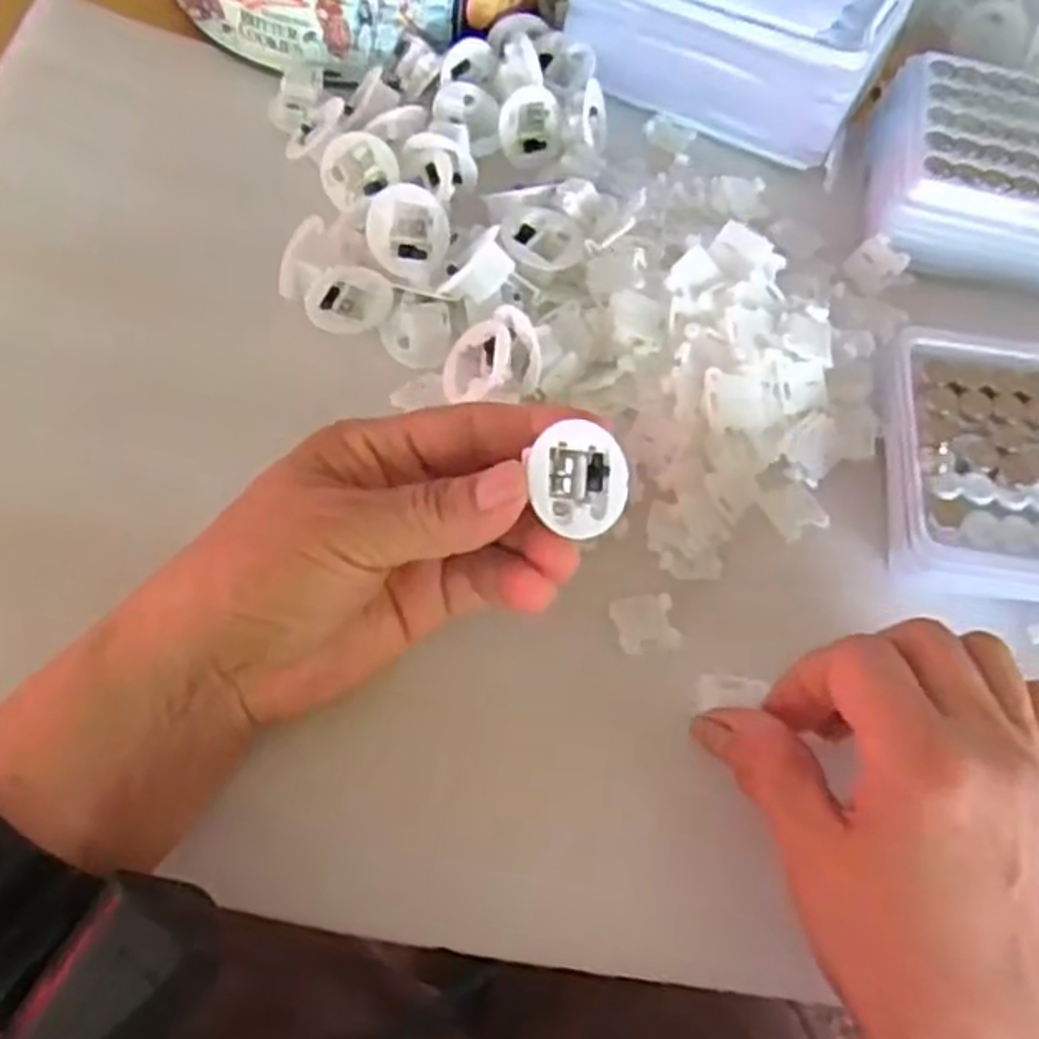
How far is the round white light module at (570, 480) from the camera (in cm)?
26.9
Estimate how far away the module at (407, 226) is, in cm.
35.5
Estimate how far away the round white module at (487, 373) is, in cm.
34.5
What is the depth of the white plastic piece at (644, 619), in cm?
32.0
